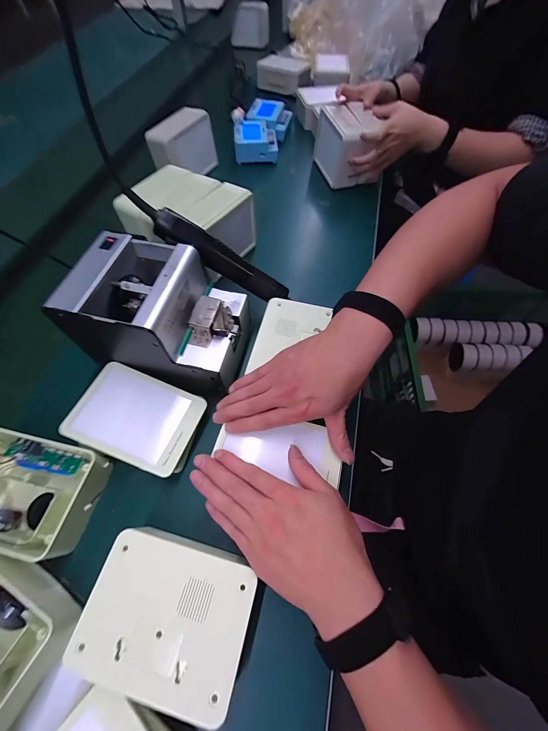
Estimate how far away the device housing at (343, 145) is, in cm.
62.2
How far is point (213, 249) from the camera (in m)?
0.38
